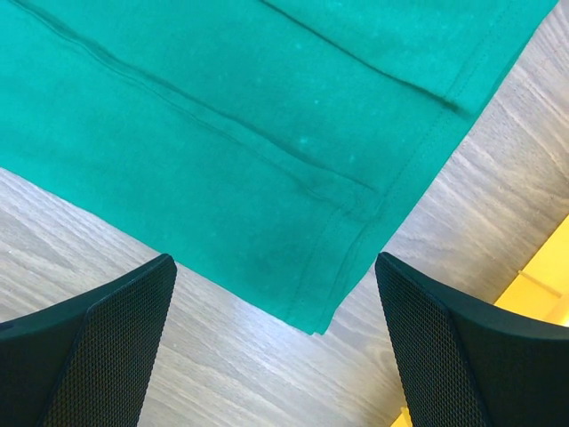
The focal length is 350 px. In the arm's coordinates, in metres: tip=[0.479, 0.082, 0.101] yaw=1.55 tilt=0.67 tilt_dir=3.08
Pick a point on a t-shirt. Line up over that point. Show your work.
T-shirt: at (249, 116)
Spot straight below the gripper: (274, 223)
Offset right in the image: about -0.013 m
Offset up in the image: about 0.065 m
Image right, in the arm's axes = (cos(yaw), sin(yaw)) = (cos(1.55), sin(1.55)) = (0.021, 1.000)
Image up, in the arm's axes = (-sin(yaw), cos(yaw)) = (-1.000, 0.021)
Move = offset right * image right + offset up * image up = -0.013 * (0.021, 1.000) + 0.065 * (-1.000, 0.021) = (-0.065, -0.012) m
Goal = tip + move = (0.479, 0.082) + (-0.065, -0.012) = (0.414, 0.070) m
Length of the move = sqrt((-0.065)^2 + (-0.012)^2) = 0.066 m
Lined up already (within 0.02 m)? 0.066 >= 0.02, so no
